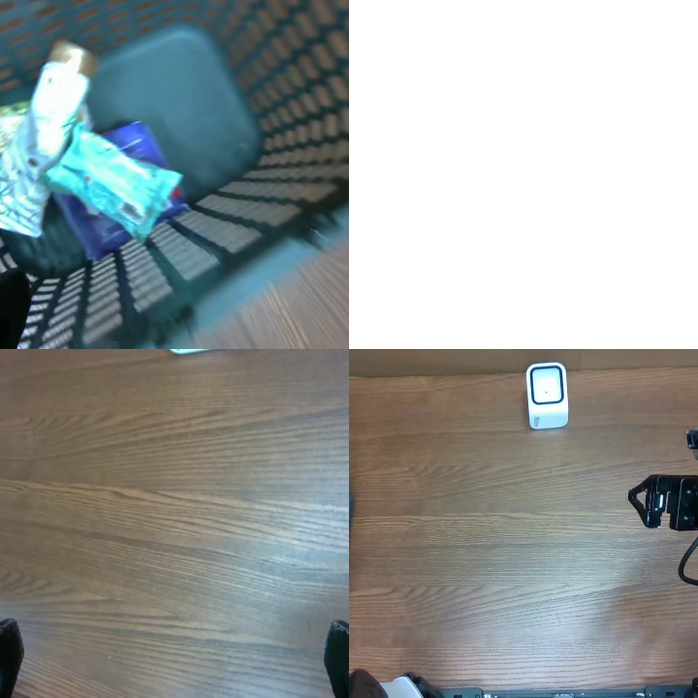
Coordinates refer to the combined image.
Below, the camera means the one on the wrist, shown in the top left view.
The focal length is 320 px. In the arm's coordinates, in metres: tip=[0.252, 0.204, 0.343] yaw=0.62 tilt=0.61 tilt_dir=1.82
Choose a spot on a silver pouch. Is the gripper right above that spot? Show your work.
Silver pouch: at (33, 145)
Going straight down, the gripper lands at: (131, 231)
Gap right in the picture ~ -0.102 m
Gap up in the picture ~ 0.088 m
Picture right, in the arm's axes = (cos(yaw), sin(yaw)) = (cos(0.62), sin(0.62)) = (0.814, 0.581)
Picture up, in the arm's axes = (-sin(yaw), cos(yaw)) = (-0.581, 0.814)
Move = gap right * picture right + gap up * picture up = -0.102 * (0.814, 0.581) + 0.088 * (-0.581, 0.814) = (-0.134, 0.012) m
New position = tip + move = (0.252, 0.204) + (-0.134, 0.012) = (0.118, 0.216) m
Distance to move = sqrt((-0.134)**2 + 0.012**2) = 0.135 m
Lined up (within 0.02 m)? 0.135 >= 0.02, so no
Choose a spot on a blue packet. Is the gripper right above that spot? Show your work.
Blue packet: at (124, 218)
Going straight down, the gripper lands at: (131, 231)
Gap right in the picture ~ -0.007 m
Gap up in the picture ~ 0.014 m
Picture right, in the arm's axes = (cos(yaw), sin(yaw)) = (cos(0.62), sin(0.62)) = (0.814, 0.581)
Picture up, in the arm's axes = (-sin(yaw), cos(yaw)) = (-0.581, 0.814)
Move = gap right * picture right + gap up * picture up = -0.007 * (0.814, 0.581) + 0.014 * (-0.581, 0.814) = (-0.014, 0.007) m
New position = tip + move = (0.252, 0.204) + (-0.014, 0.007) = (0.238, 0.211) m
Distance to move = sqrt((-0.014)**2 + 0.007**2) = 0.016 m
Lined up (within 0.02 m)? 0.016 < 0.02, so yes
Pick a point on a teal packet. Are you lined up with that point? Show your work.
Teal packet: at (115, 179)
Going straight down, the gripper lands at: (131, 231)
Gap right in the picture ~ -0.018 m
Gap up in the picture ~ 0.054 m
Picture right, in the arm's axes = (cos(yaw), sin(yaw)) = (cos(0.62), sin(0.62)) = (0.814, 0.581)
Picture up, in the arm's axes = (-sin(yaw), cos(yaw)) = (-0.581, 0.814)
Move = gap right * picture right + gap up * picture up = -0.018 * (0.814, 0.581) + 0.054 * (-0.581, 0.814) = (-0.046, 0.033) m
New position = tip + move = (0.252, 0.204) + (-0.046, 0.033) = (0.206, 0.237) m
Distance to move = sqrt((-0.046)**2 + 0.033**2) = 0.057 m
Lined up (within 0.02 m)? 0.057 >= 0.02, so no
